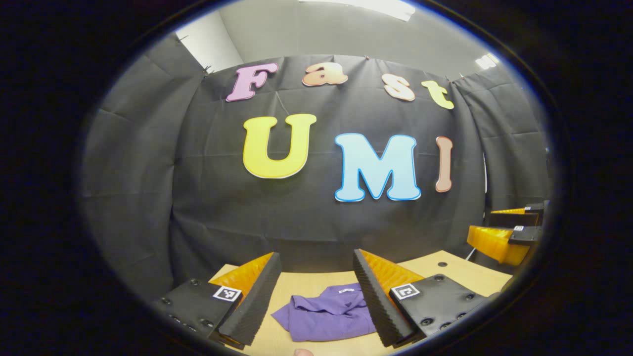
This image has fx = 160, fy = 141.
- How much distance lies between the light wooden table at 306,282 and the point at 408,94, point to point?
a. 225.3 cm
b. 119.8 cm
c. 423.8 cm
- b.
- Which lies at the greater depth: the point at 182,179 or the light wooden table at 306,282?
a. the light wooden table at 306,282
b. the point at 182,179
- b.
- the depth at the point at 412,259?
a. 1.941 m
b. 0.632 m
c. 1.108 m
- b.
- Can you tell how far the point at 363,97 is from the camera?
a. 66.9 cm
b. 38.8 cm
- a.
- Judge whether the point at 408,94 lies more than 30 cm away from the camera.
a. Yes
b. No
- a.
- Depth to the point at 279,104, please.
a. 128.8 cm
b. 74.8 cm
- b.
